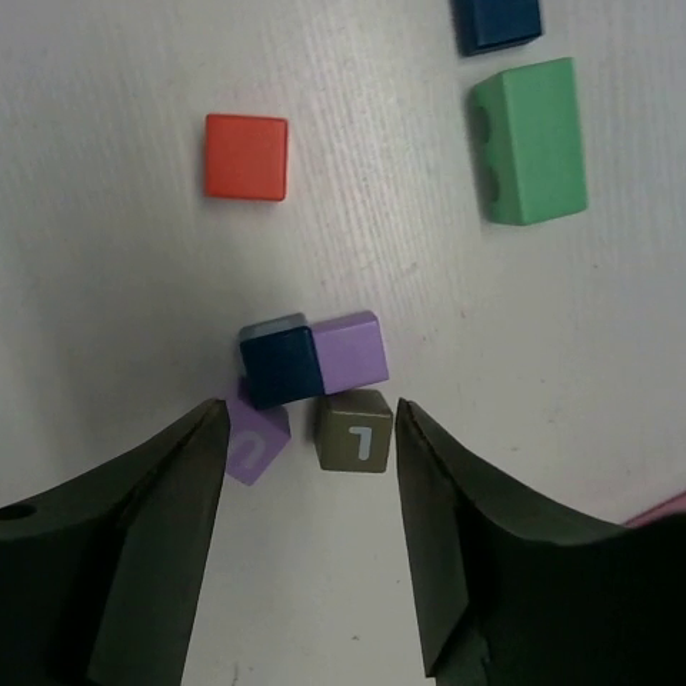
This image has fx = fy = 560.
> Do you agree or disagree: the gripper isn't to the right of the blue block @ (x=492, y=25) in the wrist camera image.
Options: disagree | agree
agree
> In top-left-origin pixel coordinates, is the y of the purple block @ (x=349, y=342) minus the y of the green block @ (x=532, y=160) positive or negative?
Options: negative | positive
positive
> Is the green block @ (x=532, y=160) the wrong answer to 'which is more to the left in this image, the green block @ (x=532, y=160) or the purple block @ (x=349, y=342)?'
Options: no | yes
yes
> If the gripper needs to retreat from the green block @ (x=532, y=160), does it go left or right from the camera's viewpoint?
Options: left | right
left
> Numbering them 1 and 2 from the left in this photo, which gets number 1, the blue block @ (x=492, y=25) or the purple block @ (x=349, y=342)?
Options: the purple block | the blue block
the purple block
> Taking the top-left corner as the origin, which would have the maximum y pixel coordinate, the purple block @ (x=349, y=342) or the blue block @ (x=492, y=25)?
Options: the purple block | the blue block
the purple block
